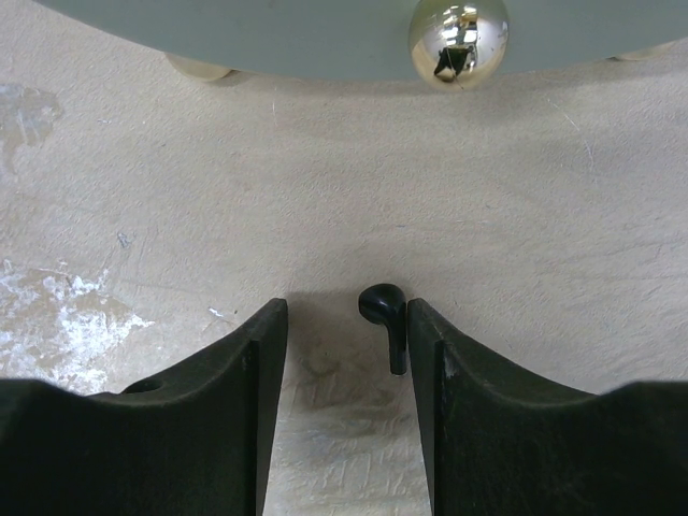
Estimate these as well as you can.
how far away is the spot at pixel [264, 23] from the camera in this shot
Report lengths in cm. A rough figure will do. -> 10 cm
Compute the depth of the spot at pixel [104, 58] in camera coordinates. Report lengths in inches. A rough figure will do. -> 6 in
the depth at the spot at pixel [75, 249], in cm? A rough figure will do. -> 16 cm
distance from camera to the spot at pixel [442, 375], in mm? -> 94 mm
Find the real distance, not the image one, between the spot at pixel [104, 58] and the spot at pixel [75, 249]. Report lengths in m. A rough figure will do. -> 0.07 m
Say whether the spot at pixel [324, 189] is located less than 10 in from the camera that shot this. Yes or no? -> yes
